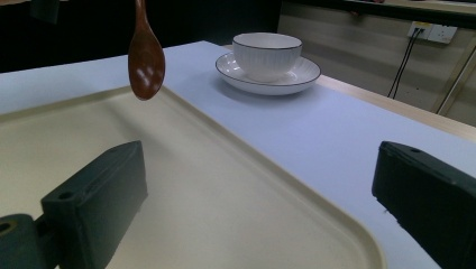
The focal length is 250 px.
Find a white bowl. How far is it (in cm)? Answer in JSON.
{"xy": [266, 52], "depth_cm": 35.8}
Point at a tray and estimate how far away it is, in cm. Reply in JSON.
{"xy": [230, 215], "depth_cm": 20.1}
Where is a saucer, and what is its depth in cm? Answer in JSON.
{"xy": [300, 76], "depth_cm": 43.3}
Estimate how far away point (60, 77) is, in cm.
43.2
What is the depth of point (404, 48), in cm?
120.0
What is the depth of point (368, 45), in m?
1.310
